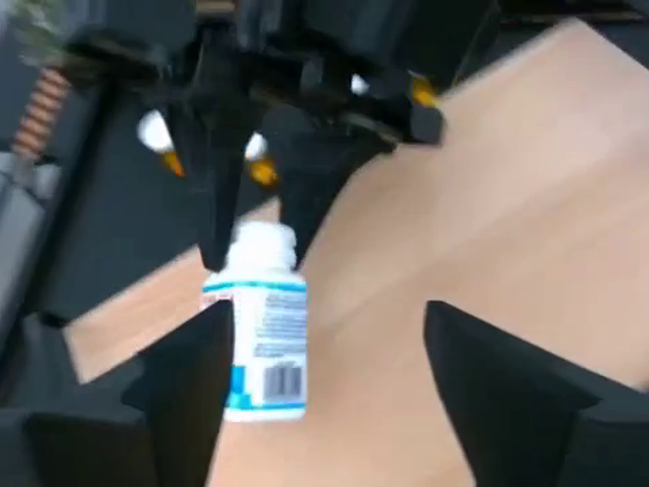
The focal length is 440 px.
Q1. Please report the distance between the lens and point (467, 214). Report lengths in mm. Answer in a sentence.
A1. It's 266 millimeters away.

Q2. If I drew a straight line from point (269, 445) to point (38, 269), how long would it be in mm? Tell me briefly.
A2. roughly 376 millimeters

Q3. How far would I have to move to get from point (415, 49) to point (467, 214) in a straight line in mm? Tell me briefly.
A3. Estimated: 139 millimeters.

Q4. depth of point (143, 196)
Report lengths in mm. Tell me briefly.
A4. Roughly 481 millimeters from the viewpoint.

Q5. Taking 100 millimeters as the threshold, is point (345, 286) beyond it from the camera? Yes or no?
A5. yes

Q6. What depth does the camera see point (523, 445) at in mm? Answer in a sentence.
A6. The camera is 71 millimeters from point (523, 445).

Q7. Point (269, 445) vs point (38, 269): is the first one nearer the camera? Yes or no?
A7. yes

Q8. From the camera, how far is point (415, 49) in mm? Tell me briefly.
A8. Maybe 147 millimeters.

